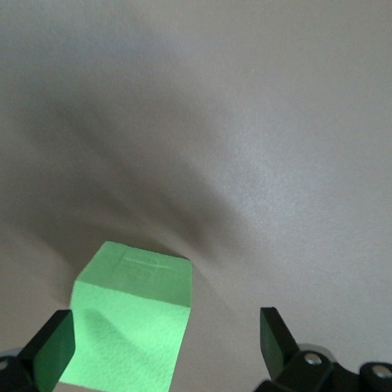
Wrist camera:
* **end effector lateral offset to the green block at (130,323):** 0.02 metres to the left
